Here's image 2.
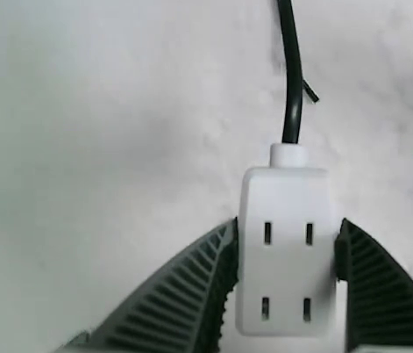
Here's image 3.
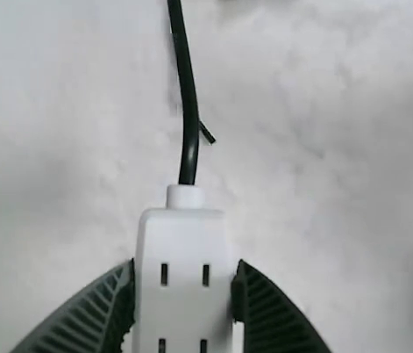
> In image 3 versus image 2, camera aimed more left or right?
Right.
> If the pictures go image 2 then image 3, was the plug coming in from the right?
Yes.
